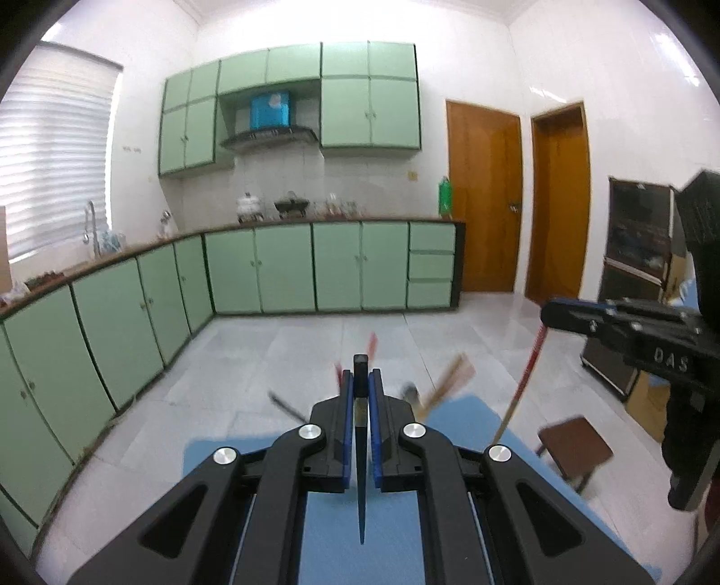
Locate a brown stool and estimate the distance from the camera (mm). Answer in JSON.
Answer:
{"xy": [575, 445], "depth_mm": 604}

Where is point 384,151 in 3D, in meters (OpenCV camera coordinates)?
(0.209, -1.277, 2.027)

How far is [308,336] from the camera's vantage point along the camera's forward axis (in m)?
1.894

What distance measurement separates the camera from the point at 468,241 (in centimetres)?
256.0

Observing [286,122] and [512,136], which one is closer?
[286,122]

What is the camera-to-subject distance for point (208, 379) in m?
1.378

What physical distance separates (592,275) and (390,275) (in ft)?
5.548

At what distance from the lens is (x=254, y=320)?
215.8 centimetres

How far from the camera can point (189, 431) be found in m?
0.985

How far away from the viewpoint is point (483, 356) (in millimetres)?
1597

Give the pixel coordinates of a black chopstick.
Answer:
[361,485]

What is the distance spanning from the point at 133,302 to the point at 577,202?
132.15 inches

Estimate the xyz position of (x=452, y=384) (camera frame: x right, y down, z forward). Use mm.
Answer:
(112, 93, 308)

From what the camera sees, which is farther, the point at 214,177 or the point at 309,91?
the point at 214,177

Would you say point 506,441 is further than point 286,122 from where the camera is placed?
No

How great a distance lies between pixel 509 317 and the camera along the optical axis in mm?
2143

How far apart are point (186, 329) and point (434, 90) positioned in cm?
299.5

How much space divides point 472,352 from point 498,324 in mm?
554

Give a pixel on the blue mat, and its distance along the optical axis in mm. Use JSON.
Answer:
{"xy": [328, 540], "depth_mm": 258}

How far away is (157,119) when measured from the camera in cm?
152.9
